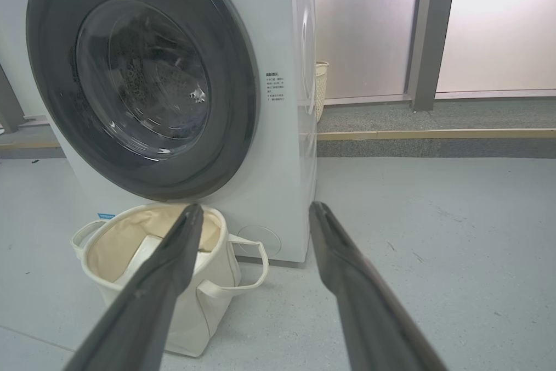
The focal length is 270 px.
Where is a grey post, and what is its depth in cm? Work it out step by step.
Location: (424, 42)
Endpoints: (413, 40), (444, 44)
Apparent size = sqrt((444 - 413)^2 + (44 - 40)^2) = 31 px
Actual size: about 11.9 cm
Distance from the camera = focal length * actual size / apparent size = 270 * 11.9 / 31 = 103.6 cm
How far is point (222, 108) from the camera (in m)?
0.48
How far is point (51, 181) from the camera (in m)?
1.38
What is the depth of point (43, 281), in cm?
77.4
